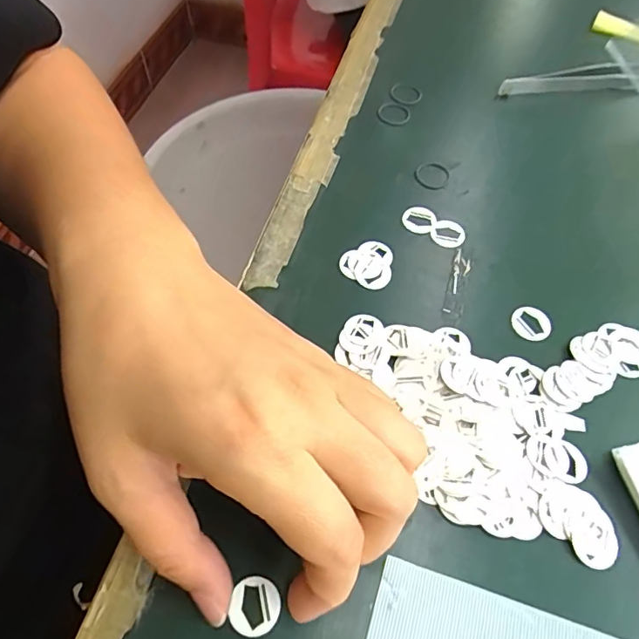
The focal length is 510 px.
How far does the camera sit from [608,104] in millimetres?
346

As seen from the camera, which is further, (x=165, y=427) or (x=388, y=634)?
(x=388, y=634)

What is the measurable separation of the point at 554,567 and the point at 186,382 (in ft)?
0.503

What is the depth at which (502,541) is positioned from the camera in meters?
0.192

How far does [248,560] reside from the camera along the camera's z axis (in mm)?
187

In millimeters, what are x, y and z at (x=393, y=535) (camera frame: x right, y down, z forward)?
(24, 69, 161)

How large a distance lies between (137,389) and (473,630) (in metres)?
0.143

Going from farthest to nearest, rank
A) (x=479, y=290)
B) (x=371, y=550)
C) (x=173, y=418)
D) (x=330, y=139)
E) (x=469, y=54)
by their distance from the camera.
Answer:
(x=469, y=54), (x=330, y=139), (x=479, y=290), (x=371, y=550), (x=173, y=418)

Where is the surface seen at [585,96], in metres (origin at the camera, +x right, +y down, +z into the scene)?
(0.182, -0.153, 0.346)

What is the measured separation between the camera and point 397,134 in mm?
314

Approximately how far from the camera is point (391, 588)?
184 millimetres

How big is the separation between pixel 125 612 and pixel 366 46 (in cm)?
36.2

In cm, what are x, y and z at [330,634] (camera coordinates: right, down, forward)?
(0.4, 11.0, 17.7)

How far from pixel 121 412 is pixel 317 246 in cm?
14.6

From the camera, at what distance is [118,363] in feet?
0.492

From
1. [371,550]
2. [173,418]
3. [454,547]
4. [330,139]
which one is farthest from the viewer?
[330,139]

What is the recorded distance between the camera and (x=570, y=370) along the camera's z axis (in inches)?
9.01

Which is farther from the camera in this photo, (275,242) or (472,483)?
(275,242)

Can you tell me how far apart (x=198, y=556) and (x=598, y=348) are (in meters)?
0.196

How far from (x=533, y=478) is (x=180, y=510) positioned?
5.36 inches

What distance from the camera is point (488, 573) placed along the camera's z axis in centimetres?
18.8

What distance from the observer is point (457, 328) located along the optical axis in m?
0.242

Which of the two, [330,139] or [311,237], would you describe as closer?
[311,237]
